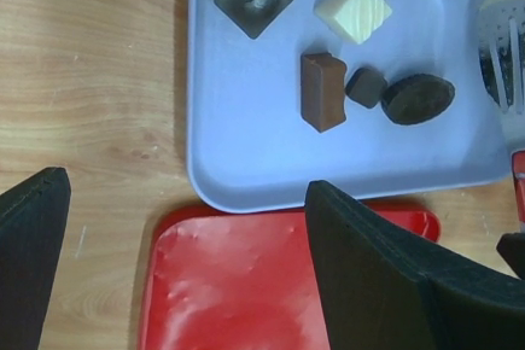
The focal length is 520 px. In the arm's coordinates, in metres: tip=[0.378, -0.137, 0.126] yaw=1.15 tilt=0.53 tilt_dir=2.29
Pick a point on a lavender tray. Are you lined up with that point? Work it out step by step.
Lavender tray: pixel (246, 139)
Where the gripper would land: (134, 69)
Gap right in the picture ~ 0.060 m
Gap up in the picture ~ -0.042 m
Picture right, in the arm's axes = (cos(yaw), sin(yaw)) = (cos(1.15), sin(1.15)) = (0.408, 0.913)
Picture up, in the arm's axes = (-sin(yaw), cos(yaw)) = (-0.913, 0.408)
Move = gap right * picture right + gap up * picture up = 0.060 * (0.408, 0.913) + (-0.042) * (-0.913, 0.408) = (0.063, 0.038) m
New position = tip + move = (0.378, -0.137) + (0.063, 0.038) = (0.441, -0.099) m
Distance to move = sqrt(0.063**2 + 0.038**2) = 0.074 m
Lined up (within 0.02 m)? 0.074 >= 0.02, so no
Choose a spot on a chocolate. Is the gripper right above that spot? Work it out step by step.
Chocolate: pixel (322, 91)
Where the gripper would land: (134, 69)
Gap right in the picture ~ 0.089 m
Gap up in the picture ~ -0.010 m
Picture right, in the arm's axes = (cos(yaw), sin(yaw)) = (cos(1.15), sin(1.15)) = (0.408, 0.913)
Picture up, in the arm's axes = (-sin(yaw), cos(yaw)) = (-0.913, 0.408)
Move = gap right * picture right + gap up * picture up = 0.089 * (0.408, 0.913) + (-0.010) * (-0.913, 0.408) = (0.045, 0.077) m
New position = tip + move = (0.378, -0.137) + (0.045, 0.077) = (0.423, -0.060) m
Distance to move = sqrt(0.045**2 + 0.077**2) = 0.089 m
Lined up (within 0.02 m)? 0.089 >= 0.02, so no
